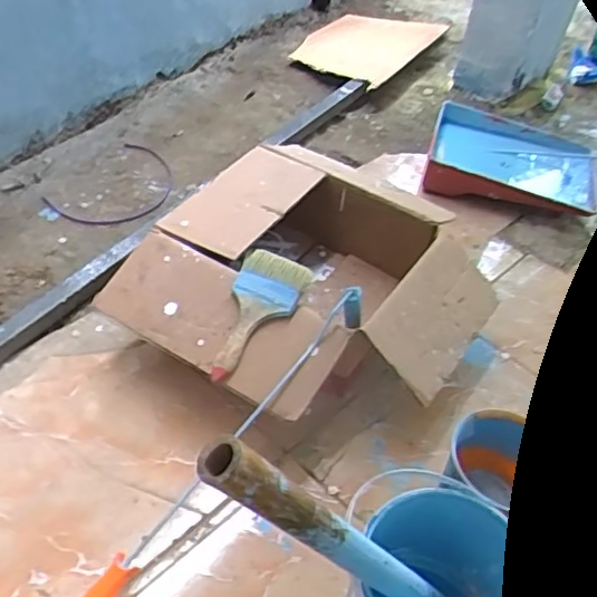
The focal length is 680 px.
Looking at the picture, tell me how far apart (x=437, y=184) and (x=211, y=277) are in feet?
2.072

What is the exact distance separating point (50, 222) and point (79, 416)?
1.497ft

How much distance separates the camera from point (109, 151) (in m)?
1.426

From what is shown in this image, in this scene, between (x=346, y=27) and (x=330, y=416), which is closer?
(x=330, y=416)

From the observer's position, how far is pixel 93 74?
1373 mm

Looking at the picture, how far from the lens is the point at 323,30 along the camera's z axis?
183.3 cm

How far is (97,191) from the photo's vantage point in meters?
1.351

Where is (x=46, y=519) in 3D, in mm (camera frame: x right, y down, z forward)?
(-313, 274, 841)

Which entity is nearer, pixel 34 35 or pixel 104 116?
pixel 34 35

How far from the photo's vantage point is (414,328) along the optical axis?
3.150 feet

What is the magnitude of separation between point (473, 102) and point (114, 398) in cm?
115.6

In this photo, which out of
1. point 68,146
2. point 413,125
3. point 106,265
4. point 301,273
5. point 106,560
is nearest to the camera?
point 106,560

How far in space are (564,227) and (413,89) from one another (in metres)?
0.584

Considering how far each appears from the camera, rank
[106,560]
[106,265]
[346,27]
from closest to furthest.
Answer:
1. [106,560]
2. [106,265]
3. [346,27]

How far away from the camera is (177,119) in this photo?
149.3 centimetres

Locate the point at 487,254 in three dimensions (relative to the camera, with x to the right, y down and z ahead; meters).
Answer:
(0.365, -0.084, 1.313)

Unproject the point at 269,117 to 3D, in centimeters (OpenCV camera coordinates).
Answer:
(-6.8, -42.3, 158.8)

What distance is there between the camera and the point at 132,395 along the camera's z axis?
1.002 m

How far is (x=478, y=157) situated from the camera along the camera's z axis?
4.921ft

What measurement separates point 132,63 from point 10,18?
321 mm

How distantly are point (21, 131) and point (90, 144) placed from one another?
0.151m

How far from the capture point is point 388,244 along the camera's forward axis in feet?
3.835

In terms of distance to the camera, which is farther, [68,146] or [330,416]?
[68,146]
